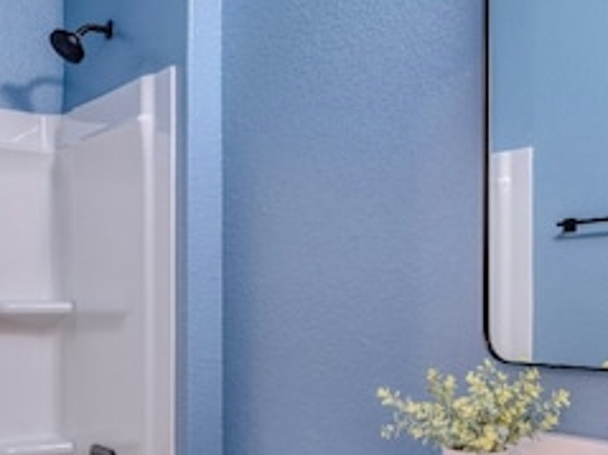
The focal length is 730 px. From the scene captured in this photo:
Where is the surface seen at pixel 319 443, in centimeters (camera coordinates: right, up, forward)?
(3, -44, 142)

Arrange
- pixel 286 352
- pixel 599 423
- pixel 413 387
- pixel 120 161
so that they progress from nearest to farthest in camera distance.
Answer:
pixel 599 423, pixel 413 387, pixel 286 352, pixel 120 161

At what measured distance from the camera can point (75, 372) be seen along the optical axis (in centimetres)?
198

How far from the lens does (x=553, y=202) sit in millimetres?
1140

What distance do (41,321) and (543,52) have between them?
1.51 metres

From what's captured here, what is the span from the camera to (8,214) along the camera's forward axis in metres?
2.03

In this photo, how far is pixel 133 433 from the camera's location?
1710 millimetres

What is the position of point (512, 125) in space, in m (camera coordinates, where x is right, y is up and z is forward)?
(0.32, 0.15, 1.19)

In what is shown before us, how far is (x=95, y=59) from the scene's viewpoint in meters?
2.06

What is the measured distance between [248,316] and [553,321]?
2.37 feet

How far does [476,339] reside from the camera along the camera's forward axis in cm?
119

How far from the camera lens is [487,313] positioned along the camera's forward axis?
3.86ft

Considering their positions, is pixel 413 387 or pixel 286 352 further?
pixel 286 352

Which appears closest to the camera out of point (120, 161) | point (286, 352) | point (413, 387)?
point (413, 387)

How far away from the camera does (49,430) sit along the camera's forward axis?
79.3 inches

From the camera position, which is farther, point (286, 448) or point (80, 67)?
point (80, 67)

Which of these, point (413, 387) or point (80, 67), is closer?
point (413, 387)

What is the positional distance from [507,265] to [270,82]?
2.31 feet

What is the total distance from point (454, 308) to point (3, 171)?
139cm

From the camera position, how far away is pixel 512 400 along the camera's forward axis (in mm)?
1016

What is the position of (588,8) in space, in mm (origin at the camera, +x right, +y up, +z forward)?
(404, 307, 1141)

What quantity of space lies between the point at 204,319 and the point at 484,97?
79 centimetres

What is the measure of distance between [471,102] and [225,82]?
0.69 m
